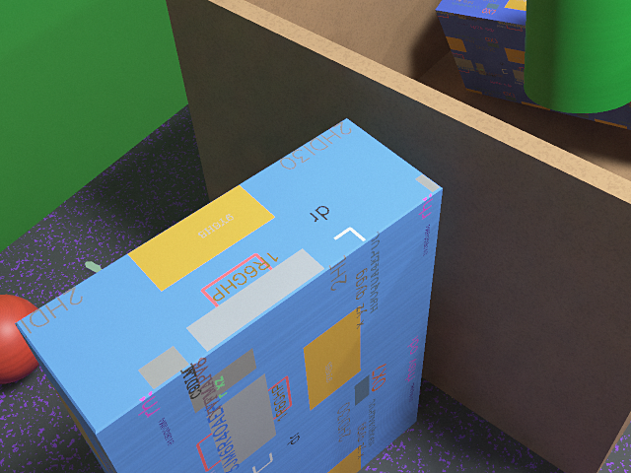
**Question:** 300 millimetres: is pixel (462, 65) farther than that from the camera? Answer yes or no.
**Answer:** Yes.

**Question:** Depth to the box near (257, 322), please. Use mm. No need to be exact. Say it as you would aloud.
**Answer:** Two hundred eighty-nine millimetres.

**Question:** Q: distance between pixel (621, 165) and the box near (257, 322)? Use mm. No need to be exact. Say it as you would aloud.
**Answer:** Four hundred twenty-five millimetres.

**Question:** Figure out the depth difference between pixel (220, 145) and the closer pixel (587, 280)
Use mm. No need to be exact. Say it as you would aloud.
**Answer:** One hundred forty-six millimetres.

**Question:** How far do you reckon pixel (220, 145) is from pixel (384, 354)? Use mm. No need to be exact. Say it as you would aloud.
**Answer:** One hundred eighty millimetres.

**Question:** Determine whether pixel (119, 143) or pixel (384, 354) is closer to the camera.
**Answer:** Pixel (384, 354).

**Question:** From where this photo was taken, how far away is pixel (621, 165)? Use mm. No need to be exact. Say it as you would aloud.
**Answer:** Six hundred fourteen millimetres.

